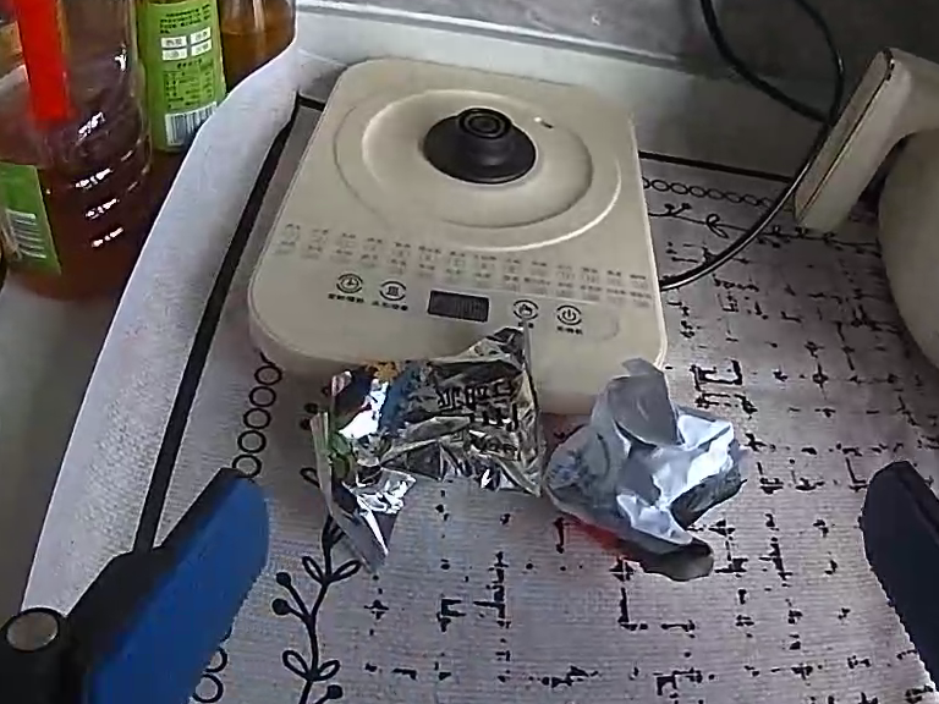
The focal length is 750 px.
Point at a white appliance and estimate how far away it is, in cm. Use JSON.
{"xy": [450, 205], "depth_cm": 33.9}
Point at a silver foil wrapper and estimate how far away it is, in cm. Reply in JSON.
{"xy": [389, 427], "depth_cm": 24.1}
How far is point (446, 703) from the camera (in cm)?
20.6
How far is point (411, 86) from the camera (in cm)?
40.4
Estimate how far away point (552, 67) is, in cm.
43.5
